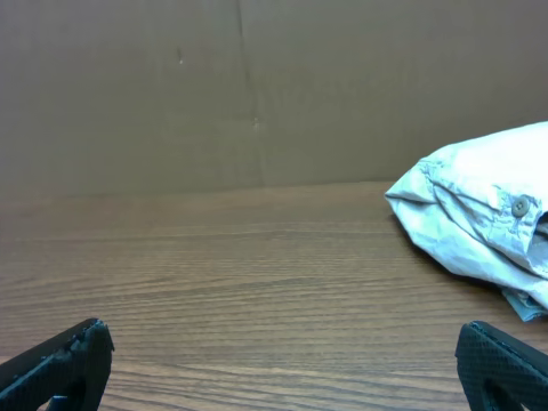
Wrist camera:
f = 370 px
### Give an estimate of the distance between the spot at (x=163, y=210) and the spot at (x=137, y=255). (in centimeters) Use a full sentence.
As the crow flies, the spot at (x=163, y=210) to the spot at (x=137, y=255) is 12.8 centimetres.

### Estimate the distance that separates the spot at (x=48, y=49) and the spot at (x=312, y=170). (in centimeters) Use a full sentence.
The direct distance between the spot at (x=48, y=49) and the spot at (x=312, y=170) works out to 45.5 centimetres.

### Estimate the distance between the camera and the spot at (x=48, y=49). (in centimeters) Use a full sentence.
From the lens, the spot at (x=48, y=49) is about 57.7 centimetres away.

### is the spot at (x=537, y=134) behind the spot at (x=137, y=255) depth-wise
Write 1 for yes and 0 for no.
0

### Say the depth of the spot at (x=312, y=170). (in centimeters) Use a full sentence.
The z-distance from the camera to the spot at (x=312, y=170) is 61.9 centimetres.

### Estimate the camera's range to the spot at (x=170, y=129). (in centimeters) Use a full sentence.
From the viewpoint of this photo, the spot at (x=170, y=129) is 61.6 centimetres away.

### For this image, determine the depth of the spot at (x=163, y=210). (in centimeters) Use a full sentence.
The spot at (x=163, y=210) lies at roughly 61.1 centimetres from the camera.

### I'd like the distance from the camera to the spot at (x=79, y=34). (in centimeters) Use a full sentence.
From the viewpoint of this photo, the spot at (x=79, y=34) is 55.9 centimetres away.

